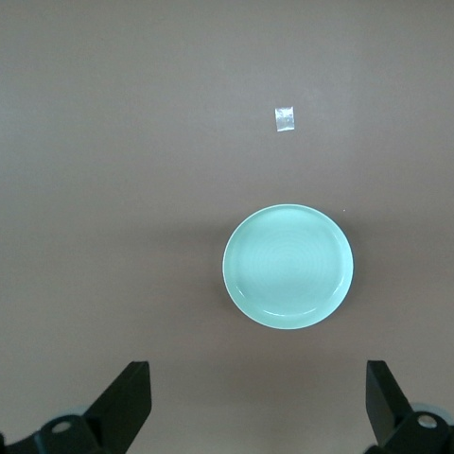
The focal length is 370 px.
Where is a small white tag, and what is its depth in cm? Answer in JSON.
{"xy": [284, 113], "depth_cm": 49.5}
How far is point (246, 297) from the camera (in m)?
0.54
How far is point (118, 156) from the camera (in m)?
0.50
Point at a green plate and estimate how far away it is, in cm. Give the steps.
Pixel: (288, 255)
Opposite edges: (223, 266), (353, 266)
Apparent size = 353 − 223 = 130 px
Actual size ≈ 18.4 cm
Depth = focal length × actual size / apparent size = 370 × 18.4 / 130 = 52.4 cm
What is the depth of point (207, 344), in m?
0.56
